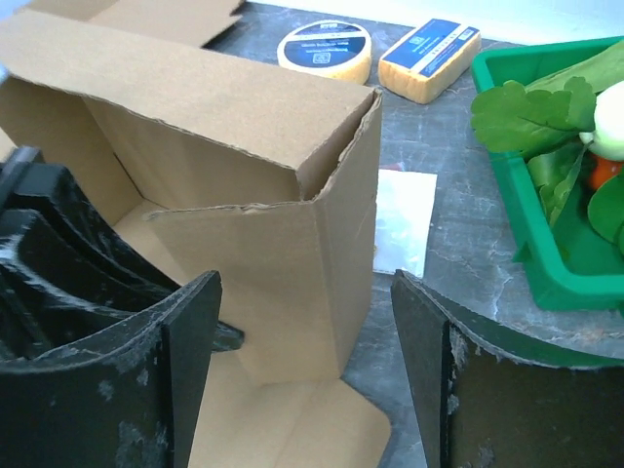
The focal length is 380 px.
Projected onto the approach axis, the distance from the fingertips to the glossy green tray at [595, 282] comes to 1.3 inches.
In the photo, the glossy green tray is found to the right of the gripper.
